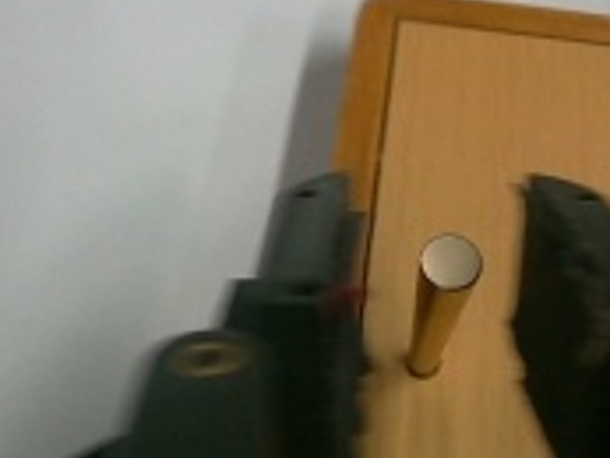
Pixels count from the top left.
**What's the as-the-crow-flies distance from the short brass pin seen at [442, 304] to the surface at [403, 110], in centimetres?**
7 centimetres

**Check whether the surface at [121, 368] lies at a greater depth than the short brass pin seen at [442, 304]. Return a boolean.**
True

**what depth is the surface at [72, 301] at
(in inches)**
6 inches

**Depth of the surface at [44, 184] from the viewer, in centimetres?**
15 centimetres

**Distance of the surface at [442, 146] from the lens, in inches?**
6 inches

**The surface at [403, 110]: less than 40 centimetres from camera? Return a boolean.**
True

